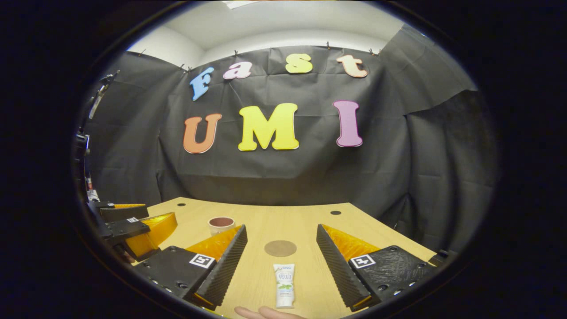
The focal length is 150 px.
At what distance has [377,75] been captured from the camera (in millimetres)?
641

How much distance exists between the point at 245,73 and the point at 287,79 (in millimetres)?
348

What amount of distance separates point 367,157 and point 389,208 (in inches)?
14.33

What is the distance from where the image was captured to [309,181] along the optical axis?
2.382ft

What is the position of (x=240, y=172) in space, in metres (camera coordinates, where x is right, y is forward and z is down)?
(-0.239, 0.753, 0.056)

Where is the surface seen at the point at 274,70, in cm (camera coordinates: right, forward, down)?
(-7.4, 83.1, -77.1)

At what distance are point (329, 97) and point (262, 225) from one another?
2.767ft

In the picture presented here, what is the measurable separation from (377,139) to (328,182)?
0.388 meters

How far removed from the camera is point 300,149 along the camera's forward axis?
0.740 metres

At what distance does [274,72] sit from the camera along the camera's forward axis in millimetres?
832

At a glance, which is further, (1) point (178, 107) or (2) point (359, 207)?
(1) point (178, 107)

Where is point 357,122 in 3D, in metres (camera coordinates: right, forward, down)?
(0.395, 0.668, -0.246)

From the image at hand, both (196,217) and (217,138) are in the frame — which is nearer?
(196,217)

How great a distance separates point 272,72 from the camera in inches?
32.89

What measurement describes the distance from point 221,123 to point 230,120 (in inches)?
2.53

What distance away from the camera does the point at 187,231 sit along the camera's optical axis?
0.350m

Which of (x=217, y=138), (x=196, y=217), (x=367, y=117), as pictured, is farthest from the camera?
(x=217, y=138)

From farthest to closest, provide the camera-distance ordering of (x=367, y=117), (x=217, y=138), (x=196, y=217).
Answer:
(x=217, y=138) → (x=367, y=117) → (x=196, y=217)

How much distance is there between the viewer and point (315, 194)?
727mm

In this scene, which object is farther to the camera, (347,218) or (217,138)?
(217,138)

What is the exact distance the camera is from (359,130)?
66.8cm

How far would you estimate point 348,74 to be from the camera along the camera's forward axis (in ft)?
2.357

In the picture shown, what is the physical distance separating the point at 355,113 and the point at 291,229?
71.9cm
